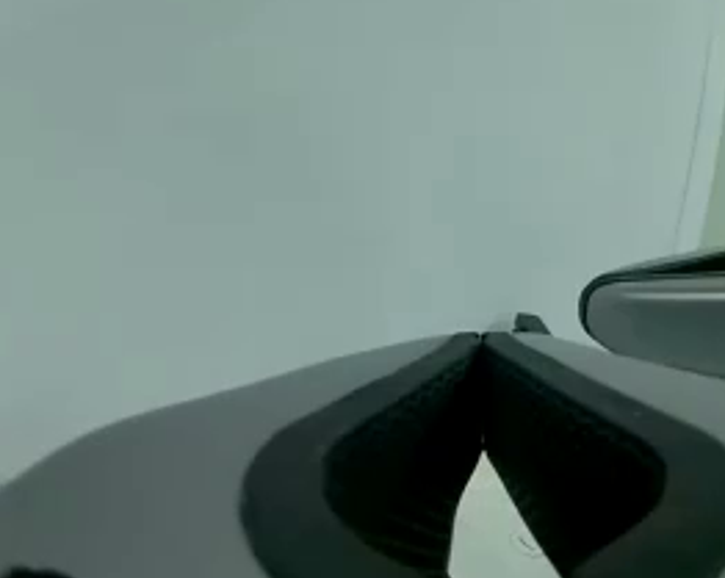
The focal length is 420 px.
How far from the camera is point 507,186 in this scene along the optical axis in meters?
0.657

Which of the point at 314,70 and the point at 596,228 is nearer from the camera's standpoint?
the point at 314,70

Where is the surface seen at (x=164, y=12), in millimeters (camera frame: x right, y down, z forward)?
(-293, -345, 483)

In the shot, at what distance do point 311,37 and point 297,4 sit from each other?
0.052m

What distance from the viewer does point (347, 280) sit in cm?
67.2

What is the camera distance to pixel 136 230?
23.44 inches

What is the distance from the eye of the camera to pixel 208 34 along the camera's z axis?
1.651ft

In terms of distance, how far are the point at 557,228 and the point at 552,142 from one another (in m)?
0.163

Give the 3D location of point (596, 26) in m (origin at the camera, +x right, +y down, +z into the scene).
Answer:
(0.415, -0.459, 0.566)

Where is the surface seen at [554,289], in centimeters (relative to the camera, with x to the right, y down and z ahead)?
(35.7, 1.6, 75.6)

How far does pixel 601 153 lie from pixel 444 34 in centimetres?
38.5

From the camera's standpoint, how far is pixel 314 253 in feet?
2.119

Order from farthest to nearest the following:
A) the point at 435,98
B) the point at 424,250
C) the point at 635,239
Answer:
the point at 635,239 > the point at 424,250 > the point at 435,98

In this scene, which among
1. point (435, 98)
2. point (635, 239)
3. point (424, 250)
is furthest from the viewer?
point (635, 239)

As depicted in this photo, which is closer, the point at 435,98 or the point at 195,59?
the point at 195,59

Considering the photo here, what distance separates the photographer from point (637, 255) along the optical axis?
77.5 cm

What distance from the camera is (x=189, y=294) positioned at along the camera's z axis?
0.642 meters

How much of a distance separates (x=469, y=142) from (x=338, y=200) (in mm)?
224

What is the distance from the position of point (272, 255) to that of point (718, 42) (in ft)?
3.505

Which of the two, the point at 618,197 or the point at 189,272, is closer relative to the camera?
the point at 189,272

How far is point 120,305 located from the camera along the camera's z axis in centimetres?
63.3

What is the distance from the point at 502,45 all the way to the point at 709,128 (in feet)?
1.980

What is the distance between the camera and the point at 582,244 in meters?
0.733
